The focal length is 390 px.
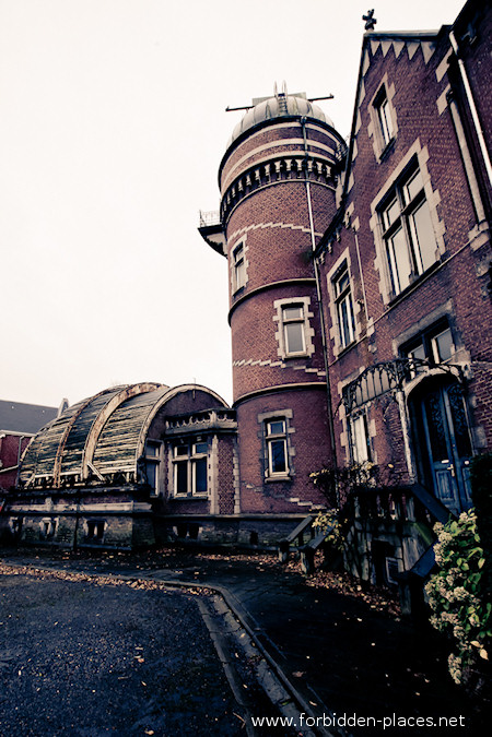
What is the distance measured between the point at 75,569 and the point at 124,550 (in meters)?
3.74

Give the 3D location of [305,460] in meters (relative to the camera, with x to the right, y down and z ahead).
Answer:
(2.02, 3.12, 13.40)

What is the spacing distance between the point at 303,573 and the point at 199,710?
6010 mm

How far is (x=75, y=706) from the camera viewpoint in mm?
3648

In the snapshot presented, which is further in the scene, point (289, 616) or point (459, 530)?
point (289, 616)

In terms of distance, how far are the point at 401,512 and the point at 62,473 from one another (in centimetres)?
1694

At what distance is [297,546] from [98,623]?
712 centimetres

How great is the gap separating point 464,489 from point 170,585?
6432 millimetres

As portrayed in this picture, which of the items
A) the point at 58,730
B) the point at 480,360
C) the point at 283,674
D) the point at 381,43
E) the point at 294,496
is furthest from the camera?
the point at 294,496

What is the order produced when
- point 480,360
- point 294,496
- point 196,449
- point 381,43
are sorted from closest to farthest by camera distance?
point 480,360 → point 381,43 → point 294,496 → point 196,449

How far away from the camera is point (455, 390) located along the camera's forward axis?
7242mm

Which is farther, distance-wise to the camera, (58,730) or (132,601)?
(132,601)

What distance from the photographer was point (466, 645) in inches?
136

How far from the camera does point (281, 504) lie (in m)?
13.4

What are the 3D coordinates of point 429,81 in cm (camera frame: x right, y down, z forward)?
(372, -585, 802)

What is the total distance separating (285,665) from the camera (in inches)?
166

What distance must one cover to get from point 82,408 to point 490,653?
67.8 ft

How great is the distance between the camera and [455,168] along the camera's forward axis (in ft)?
23.3

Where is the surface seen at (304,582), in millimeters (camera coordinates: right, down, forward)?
(1220, 4469, 8227)

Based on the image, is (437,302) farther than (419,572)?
Yes

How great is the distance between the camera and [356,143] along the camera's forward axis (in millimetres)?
11211

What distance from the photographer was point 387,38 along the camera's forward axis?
9.59 m

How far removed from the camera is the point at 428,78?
8070 mm
